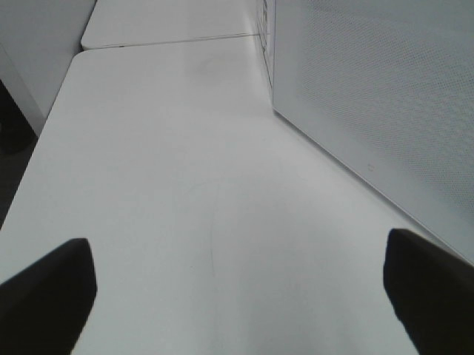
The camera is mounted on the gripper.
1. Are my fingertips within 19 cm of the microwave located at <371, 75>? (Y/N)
N.
